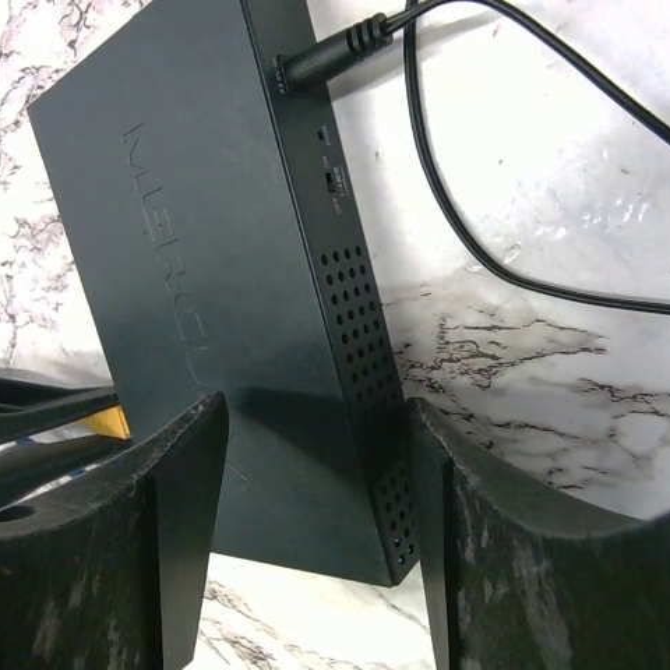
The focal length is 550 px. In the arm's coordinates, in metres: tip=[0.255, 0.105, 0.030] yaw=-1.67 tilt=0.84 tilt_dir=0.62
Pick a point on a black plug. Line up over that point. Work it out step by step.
Black plug: at (348, 48)
Going straight down, the gripper lands at: (313, 410)
Error right in the image ≈ 0.014 m
Error up in the image ≈ 0.087 m
Image right, in the arm's axes = (cos(yaw), sin(yaw)) = (cos(-1.67), sin(-1.67)) = (-0.099, -0.995)
Image up, in the arm's axes = (-sin(yaw), cos(yaw)) = (0.995, -0.099)
Move = error right · image right + error up · image up = 0.014 · (-0.099, -0.995) + 0.087 · (0.995, -0.099) = (0.085, -0.023) m
Target = tip + move = (0.255, 0.105) + (0.085, -0.023) = (0.340, 0.082) m
Length of the move = √(0.085² + (-0.023)²) = 0.088 m
Lined up to begin with (within 0.02 m)? 0.088 ≥ 0.02, so no
